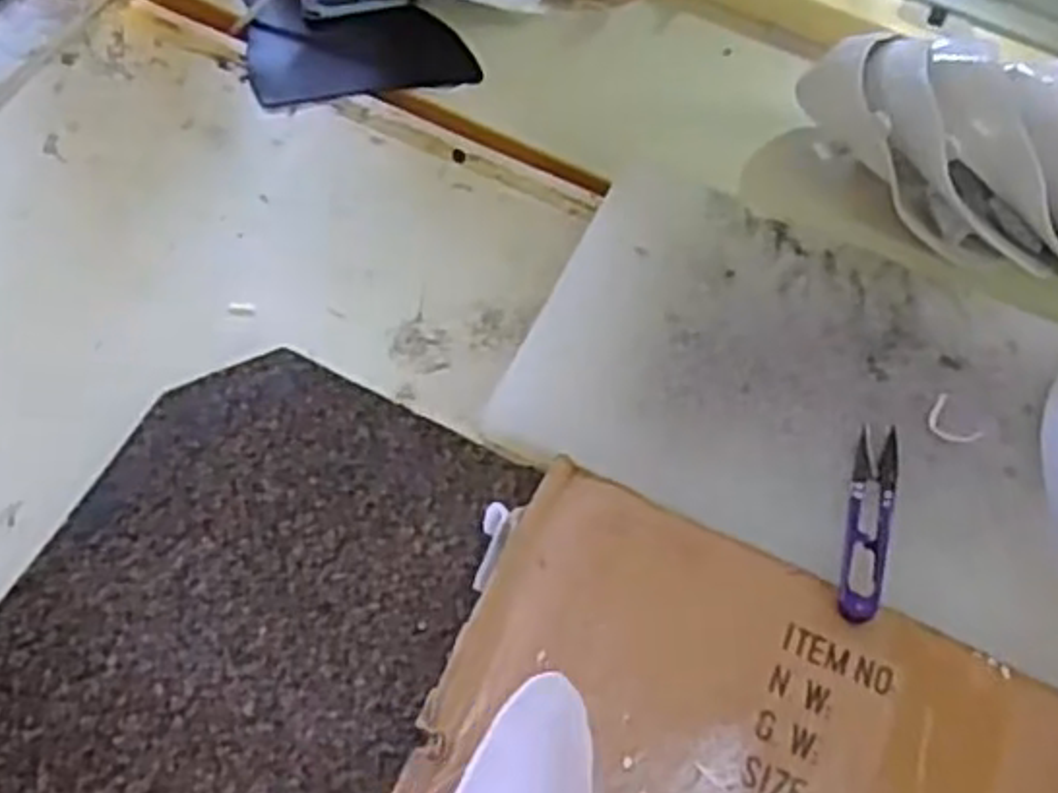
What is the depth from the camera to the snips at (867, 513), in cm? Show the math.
Edge pixels: (888, 427), (864, 623)
Physical size parallel to the image plane ≈ 9.2 cm
Size in pixels = √((888 - 864)² + (623 - 427)²) = 197 px
Focal length ≈ 1130 px
Distance = focal length · physical size / size in pixels = 1130 · 9.2 / 197 = 52.8 cm
